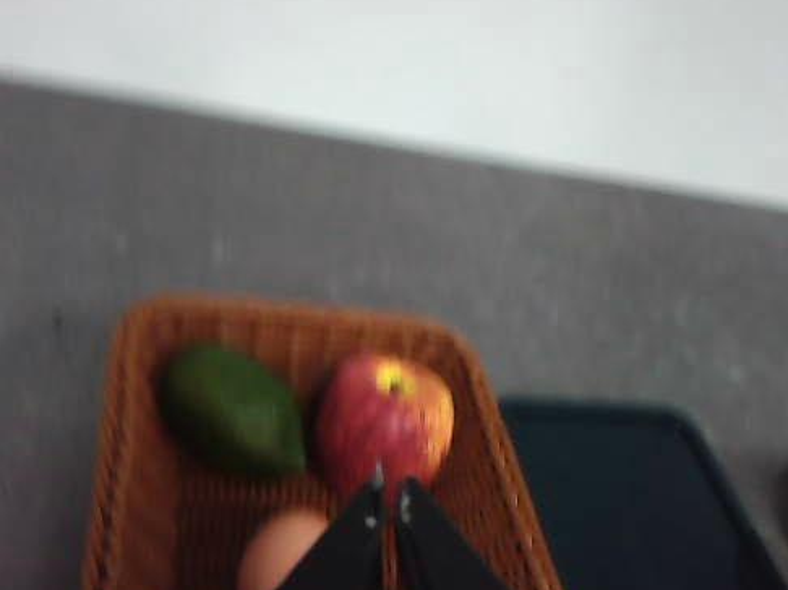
<question>If the arm picks up objects in order from the left of the image to the right, which does it grab first, the red apple or the green avocado?</question>
<answer>the green avocado</answer>
<question>Project the centers of the green avocado and the red apple onto the image's horizontal axis. Which end of the resulting interval, right or left, comes from the green avocado?</question>
<answer>left</answer>
